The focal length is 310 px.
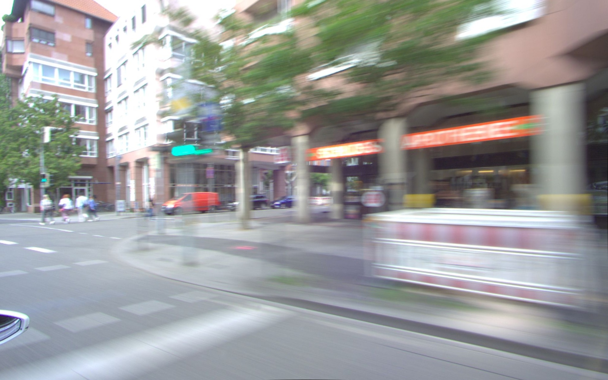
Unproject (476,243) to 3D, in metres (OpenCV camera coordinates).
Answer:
(2.25, 0.61, 4.09)

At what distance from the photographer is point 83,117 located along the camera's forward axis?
31.4 metres

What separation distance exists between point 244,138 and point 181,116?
12.0 feet

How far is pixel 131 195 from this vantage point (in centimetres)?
3146

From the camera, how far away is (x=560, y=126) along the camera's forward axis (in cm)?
852

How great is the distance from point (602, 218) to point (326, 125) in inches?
371

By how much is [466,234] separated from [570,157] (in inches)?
265

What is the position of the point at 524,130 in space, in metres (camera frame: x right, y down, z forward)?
(6.47, -1.84, 9.15)

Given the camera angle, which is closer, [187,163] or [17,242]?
[187,163]

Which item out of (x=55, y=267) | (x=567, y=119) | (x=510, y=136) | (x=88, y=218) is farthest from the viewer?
(x=88, y=218)

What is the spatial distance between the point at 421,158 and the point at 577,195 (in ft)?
18.1

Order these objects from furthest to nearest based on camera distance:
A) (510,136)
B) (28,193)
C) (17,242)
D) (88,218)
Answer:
(28,193) → (88,218) → (17,242) → (510,136)

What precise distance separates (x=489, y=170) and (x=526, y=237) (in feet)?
38.3

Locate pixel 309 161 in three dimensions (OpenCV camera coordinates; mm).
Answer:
(232, -1615, 15254)

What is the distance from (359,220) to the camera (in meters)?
16.4

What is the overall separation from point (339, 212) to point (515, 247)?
13299mm

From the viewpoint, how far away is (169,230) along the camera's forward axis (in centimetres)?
1379

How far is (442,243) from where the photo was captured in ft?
14.3

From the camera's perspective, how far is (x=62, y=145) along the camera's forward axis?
28.0m

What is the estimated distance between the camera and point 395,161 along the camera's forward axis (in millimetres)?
11864

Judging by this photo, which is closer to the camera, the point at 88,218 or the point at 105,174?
the point at 88,218

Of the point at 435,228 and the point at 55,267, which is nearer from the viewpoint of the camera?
the point at 435,228

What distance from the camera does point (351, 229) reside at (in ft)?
42.0
